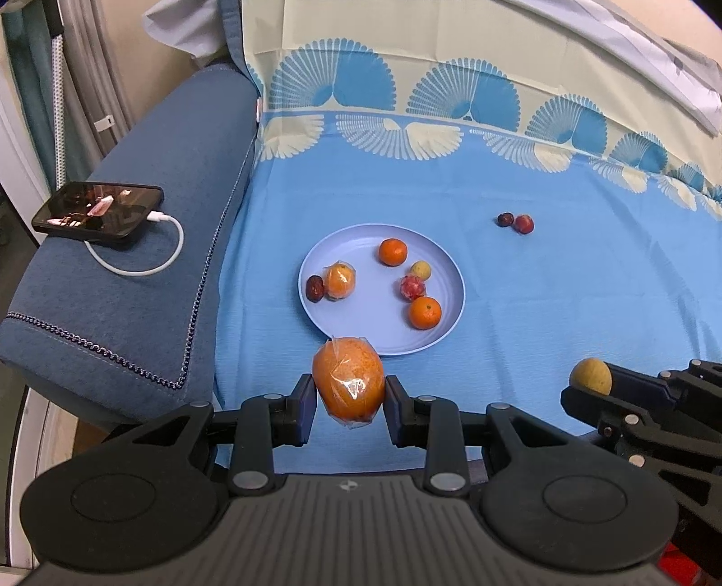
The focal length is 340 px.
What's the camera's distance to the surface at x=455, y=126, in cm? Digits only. 65.0
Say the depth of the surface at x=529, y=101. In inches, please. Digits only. 23.6
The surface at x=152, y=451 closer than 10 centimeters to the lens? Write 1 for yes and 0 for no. 1
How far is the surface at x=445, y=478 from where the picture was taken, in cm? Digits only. 6.1
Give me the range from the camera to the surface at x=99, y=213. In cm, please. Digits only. 24.9
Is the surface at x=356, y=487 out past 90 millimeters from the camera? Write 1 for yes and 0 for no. 0
